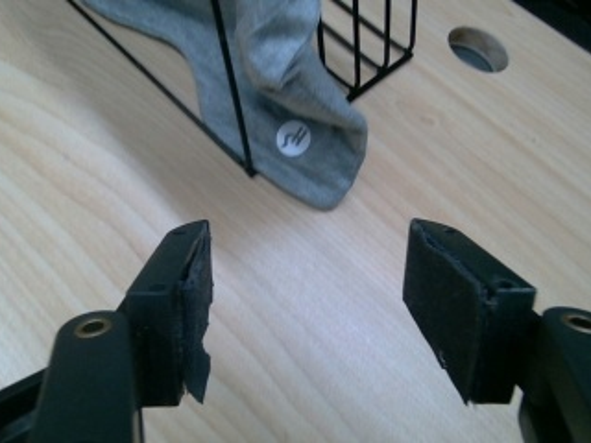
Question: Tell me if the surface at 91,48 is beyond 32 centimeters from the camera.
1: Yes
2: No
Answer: 2

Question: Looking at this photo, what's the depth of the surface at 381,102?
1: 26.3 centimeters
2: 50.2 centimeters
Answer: 1

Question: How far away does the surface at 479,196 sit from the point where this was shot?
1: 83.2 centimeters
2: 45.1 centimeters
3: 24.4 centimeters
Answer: 3

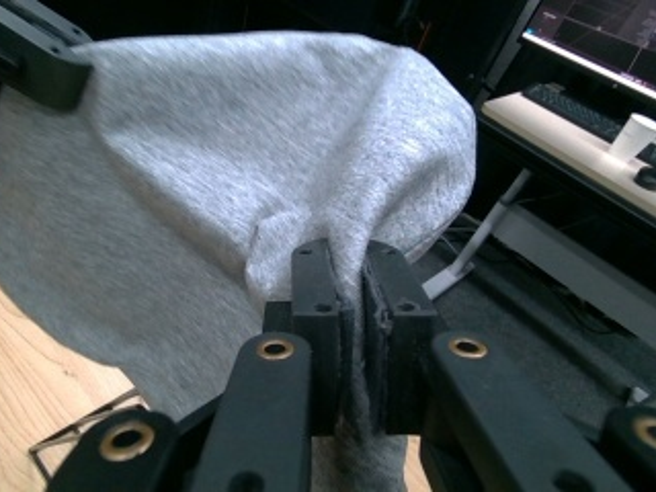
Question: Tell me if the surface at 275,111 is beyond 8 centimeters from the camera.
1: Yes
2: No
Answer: 1

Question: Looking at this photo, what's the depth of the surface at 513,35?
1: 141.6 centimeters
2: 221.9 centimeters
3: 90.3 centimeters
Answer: 1

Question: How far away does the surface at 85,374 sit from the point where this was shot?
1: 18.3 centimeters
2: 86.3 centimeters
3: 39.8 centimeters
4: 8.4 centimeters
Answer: 3

